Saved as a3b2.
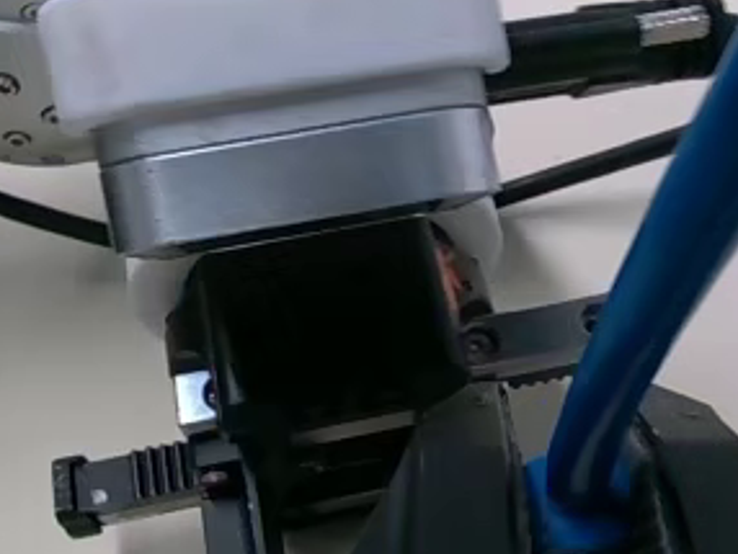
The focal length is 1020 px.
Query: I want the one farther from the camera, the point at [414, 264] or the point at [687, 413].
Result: the point at [414, 264]
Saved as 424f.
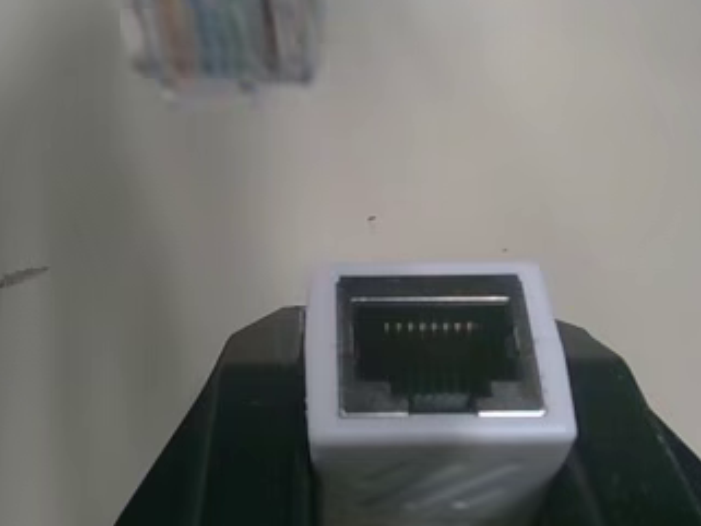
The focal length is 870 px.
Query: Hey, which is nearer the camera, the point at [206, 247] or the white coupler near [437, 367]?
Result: the white coupler near [437, 367]
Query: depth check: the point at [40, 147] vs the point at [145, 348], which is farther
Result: the point at [40, 147]
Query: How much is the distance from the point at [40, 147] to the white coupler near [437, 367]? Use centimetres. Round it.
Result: 8 cm
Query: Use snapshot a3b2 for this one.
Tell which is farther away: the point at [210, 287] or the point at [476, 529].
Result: the point at [210, 287]
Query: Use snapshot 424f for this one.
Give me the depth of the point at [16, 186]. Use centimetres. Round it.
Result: 13 cm
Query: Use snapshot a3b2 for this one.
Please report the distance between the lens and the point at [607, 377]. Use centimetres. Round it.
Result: 7 cm
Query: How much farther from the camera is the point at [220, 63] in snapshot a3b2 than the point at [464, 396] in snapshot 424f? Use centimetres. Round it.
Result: 4 cm
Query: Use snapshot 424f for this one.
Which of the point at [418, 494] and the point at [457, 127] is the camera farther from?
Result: the point at [457, 127]
